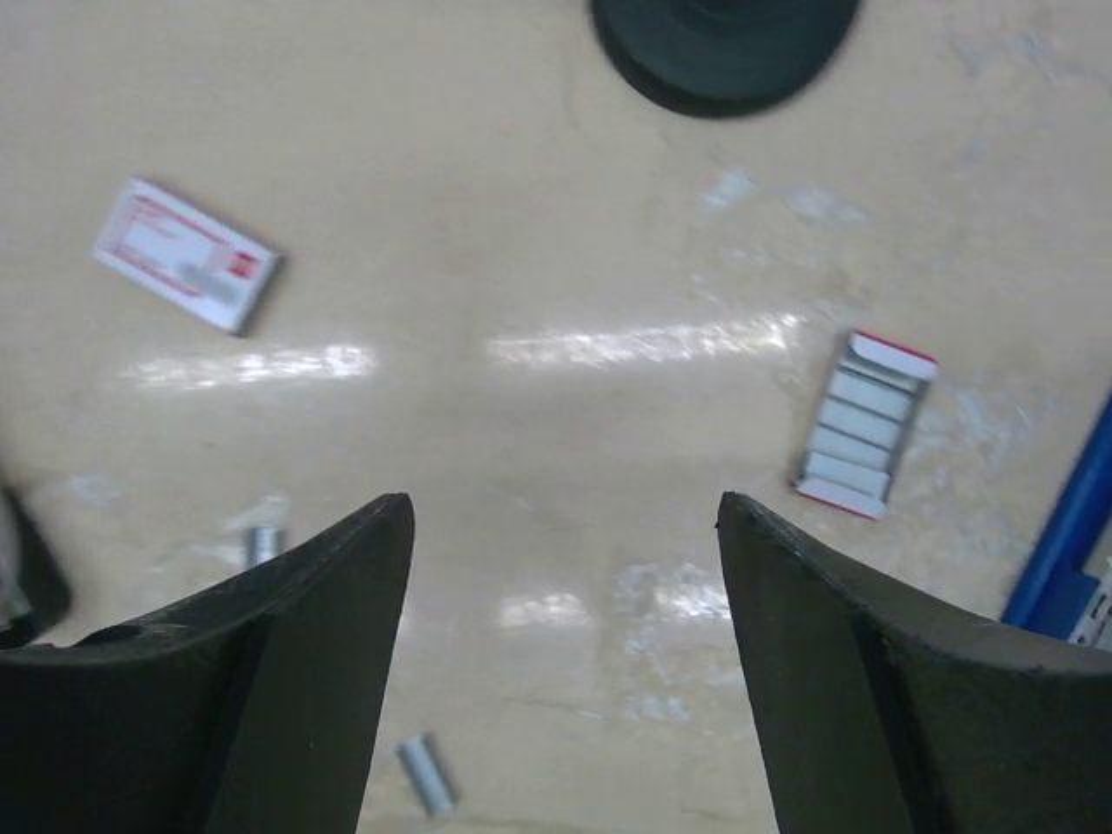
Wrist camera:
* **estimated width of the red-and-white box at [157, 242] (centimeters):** 3.9
